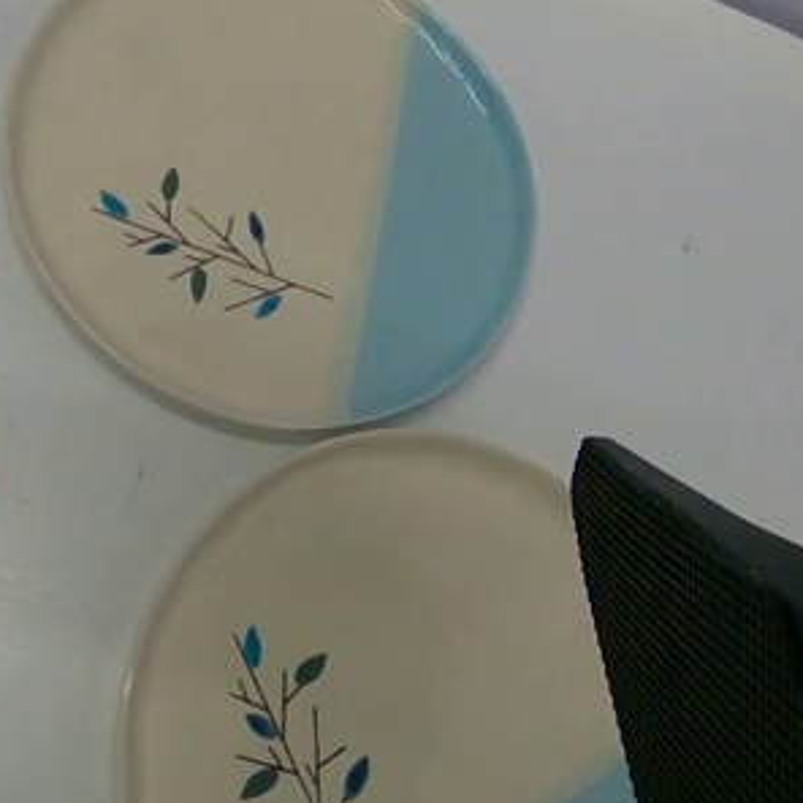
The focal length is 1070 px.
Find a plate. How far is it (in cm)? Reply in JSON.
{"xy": [267, 164], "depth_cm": 40.9}
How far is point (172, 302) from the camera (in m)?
0.378
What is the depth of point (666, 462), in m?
0.420
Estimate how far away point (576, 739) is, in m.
0.369
